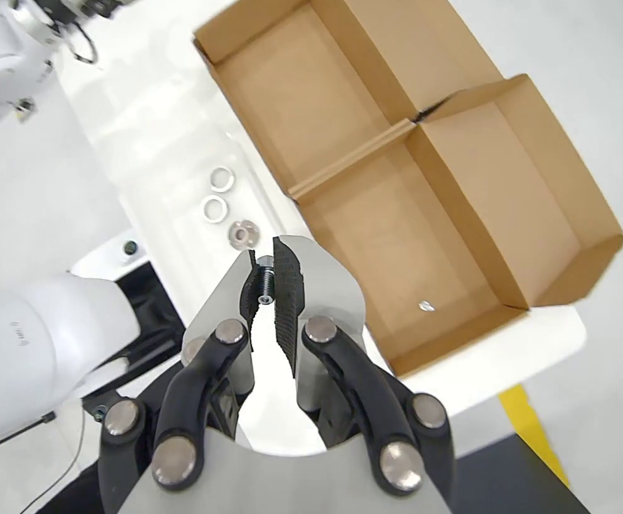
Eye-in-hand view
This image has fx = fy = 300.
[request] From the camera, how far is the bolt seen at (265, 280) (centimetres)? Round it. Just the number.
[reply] 12
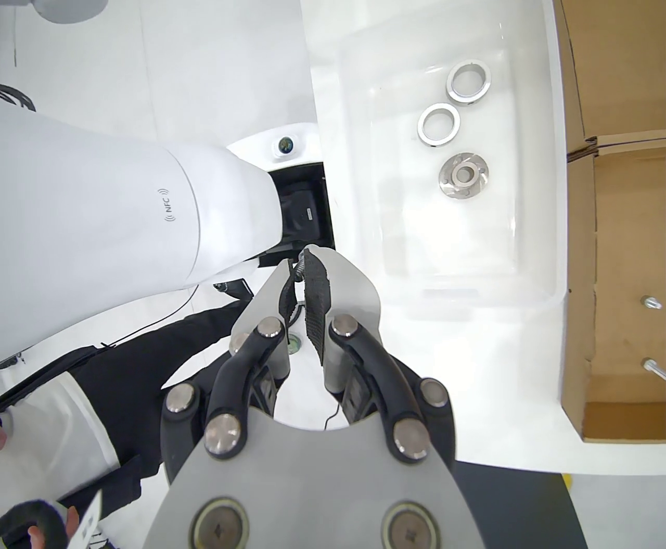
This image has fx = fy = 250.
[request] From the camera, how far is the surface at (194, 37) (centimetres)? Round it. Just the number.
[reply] 118
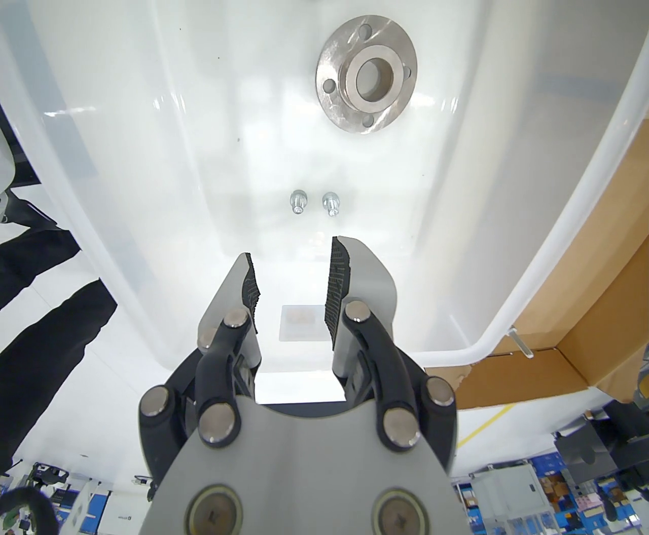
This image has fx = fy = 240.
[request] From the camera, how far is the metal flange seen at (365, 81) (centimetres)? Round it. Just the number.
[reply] 13
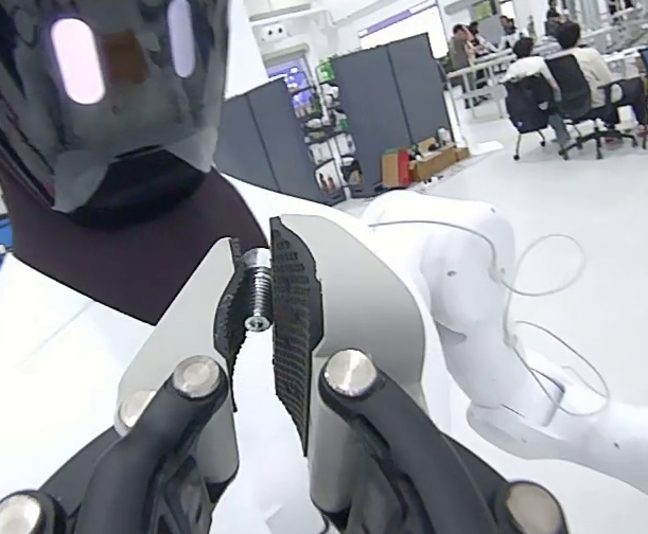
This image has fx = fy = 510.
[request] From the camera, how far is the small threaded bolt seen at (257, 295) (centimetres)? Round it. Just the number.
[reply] 13
